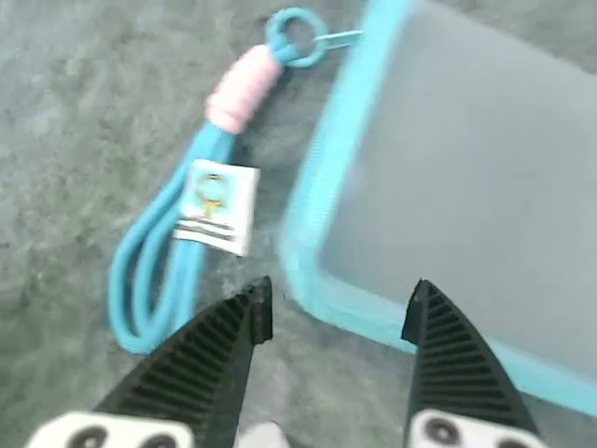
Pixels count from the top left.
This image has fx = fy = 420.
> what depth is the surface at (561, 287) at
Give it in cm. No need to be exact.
19
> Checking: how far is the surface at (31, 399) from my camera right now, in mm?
168
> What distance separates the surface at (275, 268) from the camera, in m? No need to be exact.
0.18
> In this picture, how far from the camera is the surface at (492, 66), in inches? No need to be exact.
7
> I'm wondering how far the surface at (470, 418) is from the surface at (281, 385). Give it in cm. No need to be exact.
11
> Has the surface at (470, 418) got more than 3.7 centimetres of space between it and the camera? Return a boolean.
true
